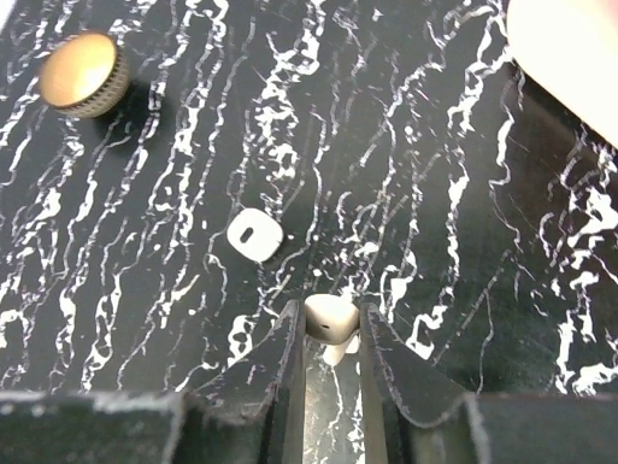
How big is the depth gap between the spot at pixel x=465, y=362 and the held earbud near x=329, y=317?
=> About 24.4 cm.
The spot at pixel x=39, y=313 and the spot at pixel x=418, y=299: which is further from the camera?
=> The spot at pixel x=39, y=313.
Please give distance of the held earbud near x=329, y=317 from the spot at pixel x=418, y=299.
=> About 29.2 cm.
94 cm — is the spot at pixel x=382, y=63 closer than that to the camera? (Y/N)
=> Y.
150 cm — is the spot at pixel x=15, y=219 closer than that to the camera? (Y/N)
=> Y.
